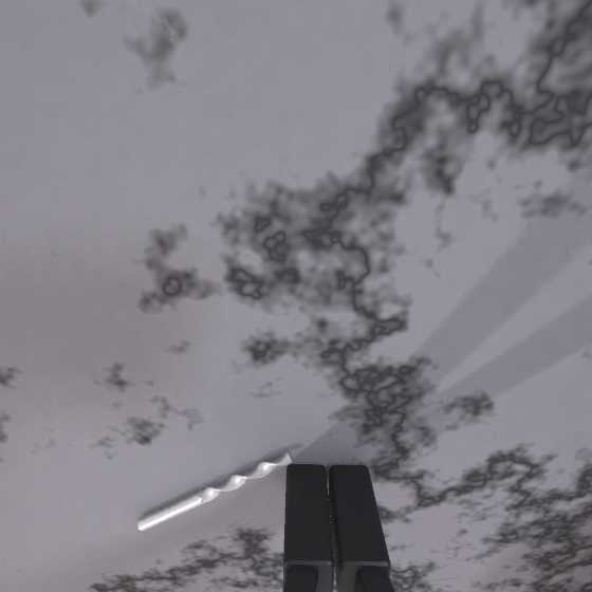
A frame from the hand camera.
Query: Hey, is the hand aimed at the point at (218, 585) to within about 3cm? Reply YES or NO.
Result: NO
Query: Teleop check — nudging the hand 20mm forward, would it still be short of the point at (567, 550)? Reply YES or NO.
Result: NO
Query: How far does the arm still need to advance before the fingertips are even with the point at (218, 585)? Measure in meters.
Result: Approximately 0.011m.
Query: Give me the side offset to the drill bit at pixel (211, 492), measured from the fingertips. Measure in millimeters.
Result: 32mm to the left, more or less.
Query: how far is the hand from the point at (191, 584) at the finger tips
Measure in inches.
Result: 2.9in in a straight line.
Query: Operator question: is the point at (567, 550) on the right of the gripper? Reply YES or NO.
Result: YES
